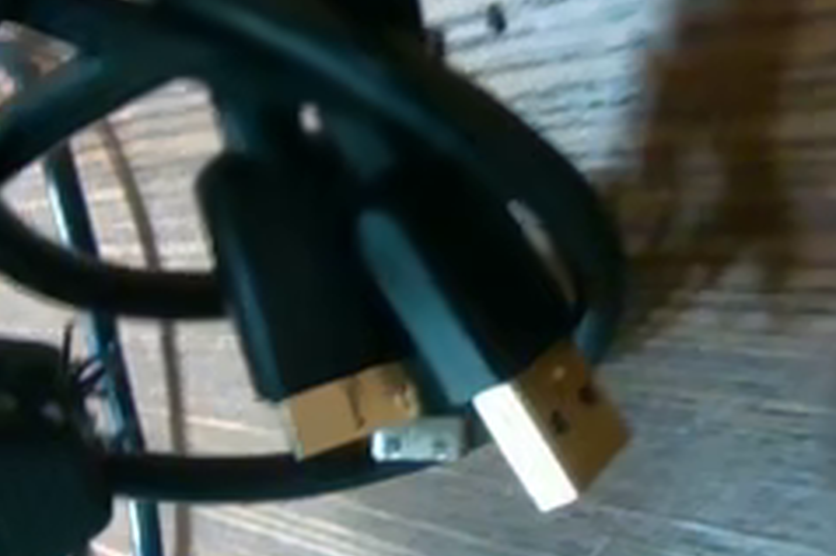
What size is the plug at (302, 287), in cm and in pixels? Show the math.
Actual span ~ 2.5 cm
Edges: (254, 155), (357, 437)
Span in pixels = sqrt((357 - 254)**2 + (437 - 155)**2) = 300 px
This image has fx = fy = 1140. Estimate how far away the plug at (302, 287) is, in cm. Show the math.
Depth = focal length * actual span / span in pixels = 1140 * 2.5 / 300 = 9.5 cm
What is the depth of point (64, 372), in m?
0.11
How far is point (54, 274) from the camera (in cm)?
9.9
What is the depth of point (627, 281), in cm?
11.9
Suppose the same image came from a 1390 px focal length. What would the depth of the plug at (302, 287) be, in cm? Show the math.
Depth = focal length * actual span / span in pixels = 1390 * 2.5 / 300 = 11.6 cm
